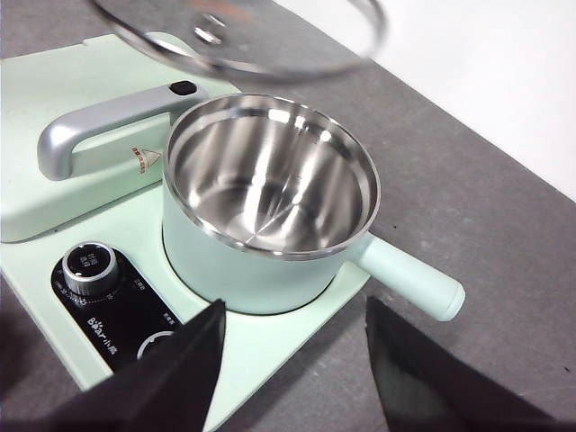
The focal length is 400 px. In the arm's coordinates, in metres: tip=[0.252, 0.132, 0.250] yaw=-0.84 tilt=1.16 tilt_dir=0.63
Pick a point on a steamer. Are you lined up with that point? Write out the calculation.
Steamer: pixel (271, 202)
Where the gripper would land if lowered vertically: below the picture
Offset right in the picture: about 0.012 m
Offset up in the picture: about 0.196 m
Picture right, in the arm's axes = (cos(yaw), sin(yaw)) = (cos(-0.84), sin(-0.84)) = (0.667, -0.745)
Picture up, in the arm's axes = (-sin(yaw), cos(yaw)) = (0.745, 0.667)
Move = offset right * picture right + offset up * picture up = 0.012 * (0.667, -0.745) + 0.196 * (0.745, 0.667) = (0.154, 0.122) m
Target = tip + move = (0.252, 0.132) + (0.154, 0.122) = (0.406, 0.254) m
Distance to move = sqrt(0.154^2 + 0.122^2) = 0.196 m
Lined up (within 0.02 m)? 0.196 >= 0.02, so no
